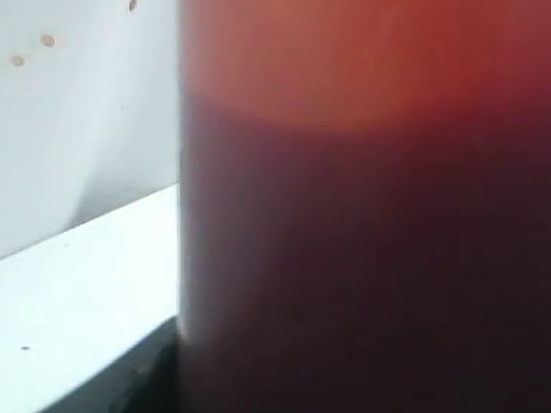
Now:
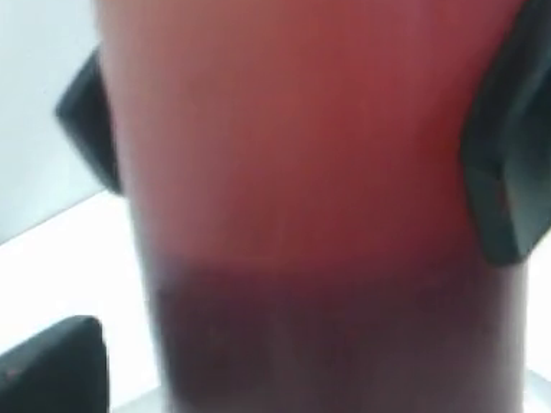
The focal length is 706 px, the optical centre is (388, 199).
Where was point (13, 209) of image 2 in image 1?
[162, 164]
